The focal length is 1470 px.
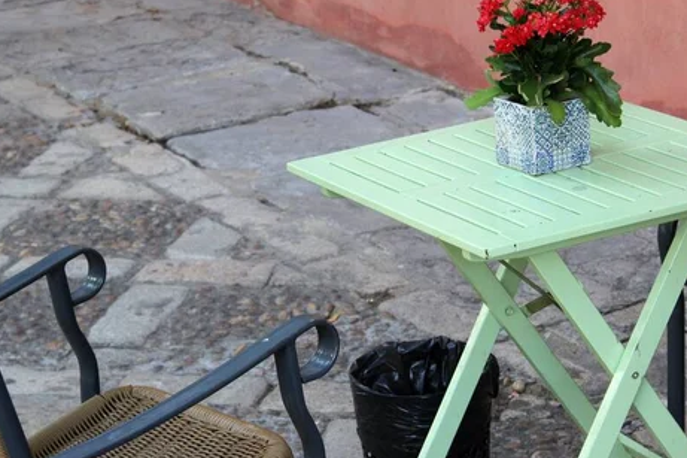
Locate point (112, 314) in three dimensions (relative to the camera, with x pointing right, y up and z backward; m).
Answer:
(-0.67, -0.25, -4.25)

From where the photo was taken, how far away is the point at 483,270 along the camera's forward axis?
2.73m

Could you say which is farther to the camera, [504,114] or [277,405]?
[277,405]

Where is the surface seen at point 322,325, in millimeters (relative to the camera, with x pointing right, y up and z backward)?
(-35, -163, -2486)

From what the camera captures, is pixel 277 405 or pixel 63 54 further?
pixel 63 54

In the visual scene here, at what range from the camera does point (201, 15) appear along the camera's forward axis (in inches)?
306

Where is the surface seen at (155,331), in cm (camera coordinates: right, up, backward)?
(-53, -29, -412)

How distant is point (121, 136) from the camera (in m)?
5.90

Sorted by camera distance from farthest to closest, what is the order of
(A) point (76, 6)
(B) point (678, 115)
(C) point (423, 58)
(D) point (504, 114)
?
(A) point (76, 6), (C) point (423, 58), (B) point (678, 115), (D) point (504, 114)

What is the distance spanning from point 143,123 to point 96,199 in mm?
867

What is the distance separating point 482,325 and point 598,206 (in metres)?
0.44

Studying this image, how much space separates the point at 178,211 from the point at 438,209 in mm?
2599

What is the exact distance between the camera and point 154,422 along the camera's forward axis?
2.23 m

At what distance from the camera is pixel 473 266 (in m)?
2.71

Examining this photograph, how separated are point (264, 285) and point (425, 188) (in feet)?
5.81

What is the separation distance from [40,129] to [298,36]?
1649 millimetres

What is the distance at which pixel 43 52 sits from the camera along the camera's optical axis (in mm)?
7239

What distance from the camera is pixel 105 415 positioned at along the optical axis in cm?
271

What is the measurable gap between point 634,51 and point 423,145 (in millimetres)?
2552

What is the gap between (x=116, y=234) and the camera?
4.84 metres

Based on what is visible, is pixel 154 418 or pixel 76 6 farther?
pixel 76 6

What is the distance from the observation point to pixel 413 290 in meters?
4.27

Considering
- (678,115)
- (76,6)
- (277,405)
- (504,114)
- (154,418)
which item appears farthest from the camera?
(76,6)
